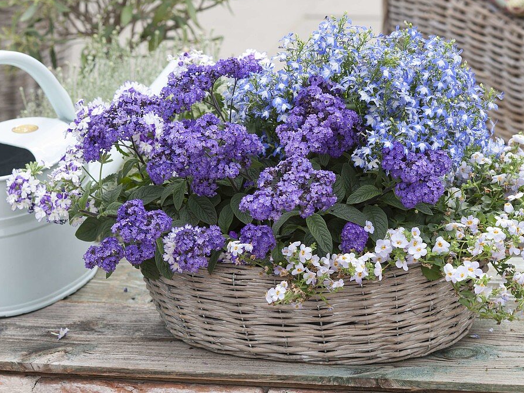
[INFO] the green leaf seen at column 320, row 232 camera depth (feet): 4
